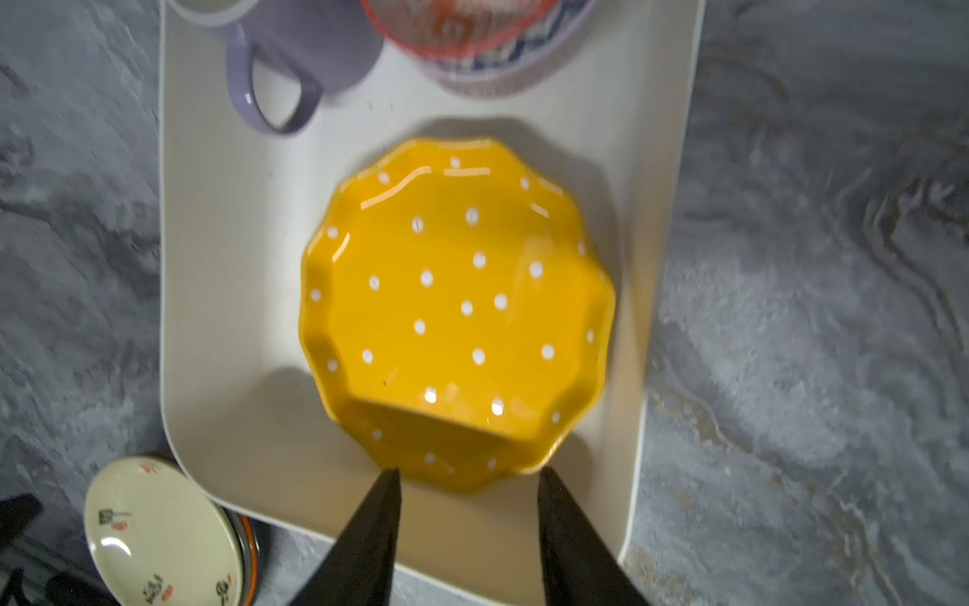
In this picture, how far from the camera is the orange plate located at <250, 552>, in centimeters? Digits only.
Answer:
26.6
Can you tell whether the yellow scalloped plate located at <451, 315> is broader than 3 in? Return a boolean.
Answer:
True
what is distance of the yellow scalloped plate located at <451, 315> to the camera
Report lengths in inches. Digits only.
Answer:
8.5
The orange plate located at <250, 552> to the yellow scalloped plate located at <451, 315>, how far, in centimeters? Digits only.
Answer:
24.4
